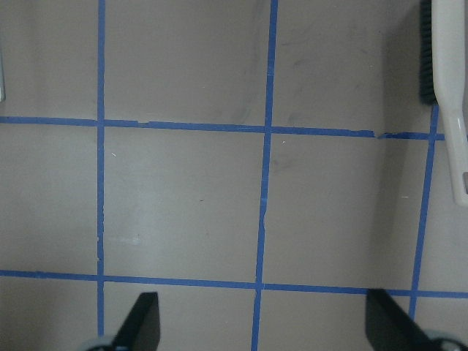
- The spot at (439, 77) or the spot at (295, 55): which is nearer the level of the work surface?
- The spot at (295, 55)
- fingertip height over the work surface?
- 13.6 inches
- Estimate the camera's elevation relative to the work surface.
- 19.5 inches
